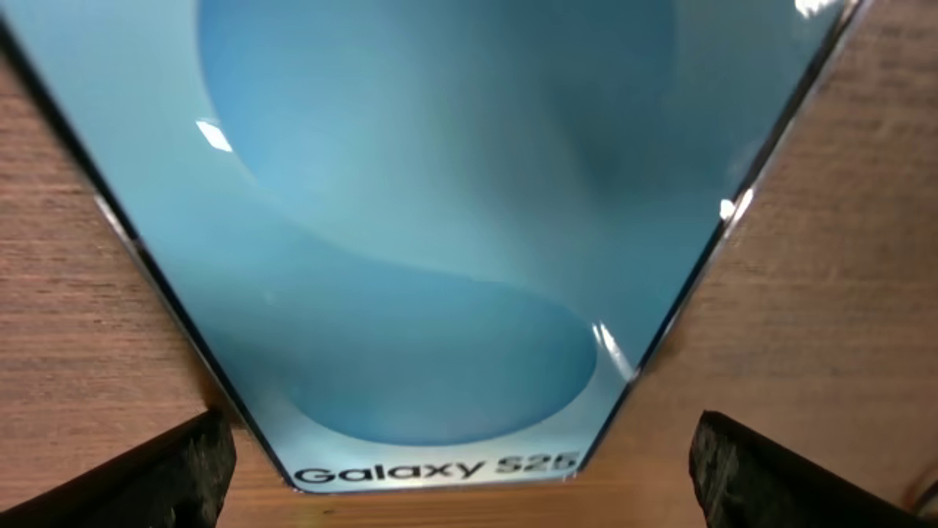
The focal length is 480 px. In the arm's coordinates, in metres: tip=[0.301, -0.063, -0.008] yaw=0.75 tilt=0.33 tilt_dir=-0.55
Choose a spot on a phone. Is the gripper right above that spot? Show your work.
Phone: at (425, 185)
Where the gripper would land: (464, 418)
Error right in the image ≈ -0.005 m
Error up in the image ≈ 0.058 m
Image right, in the arm's axes = (cos(yaw), sin(yaw)) = (cos(0.75), sin(0.75)) = (0.732, 0.682)
Image up, in the arm's axes = (-sin(yaw), cos(yaw)) = (-0.682, 0.732)
Move = error right × image right + error up × image up = -0.005 × (0.732, 0.682) + 0.058 × (-0.682, 0.732) = (-0.043, 0.039) m
Goal = tip + move = (0.301, -0.063) + (-0.043, 0.039) = (0.258, -0.024) m
Length of the move = √((-0.043)² + 0.039²) = 0.058 m
Lined up (within 0.02 m)? 0.058 ≥ 0.02, so no
